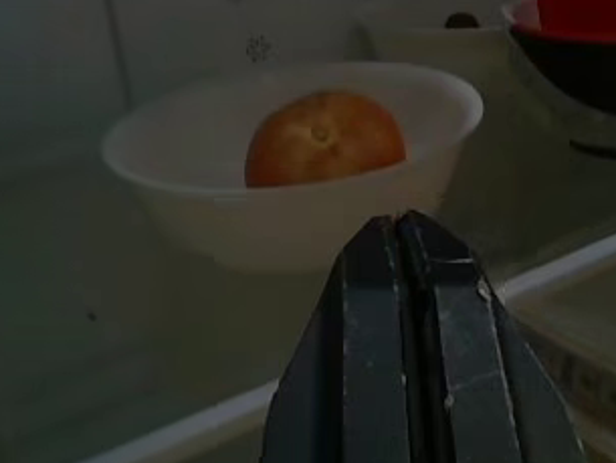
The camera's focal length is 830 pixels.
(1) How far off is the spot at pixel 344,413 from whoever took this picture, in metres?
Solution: 0.073
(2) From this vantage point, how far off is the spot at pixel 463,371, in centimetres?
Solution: 7.5
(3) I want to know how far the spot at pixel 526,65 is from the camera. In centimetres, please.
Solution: 40.7
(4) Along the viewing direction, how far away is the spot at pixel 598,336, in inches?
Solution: 19.4
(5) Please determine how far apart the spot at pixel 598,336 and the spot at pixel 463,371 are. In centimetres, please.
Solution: 45.1
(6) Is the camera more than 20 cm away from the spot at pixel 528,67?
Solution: Yes.
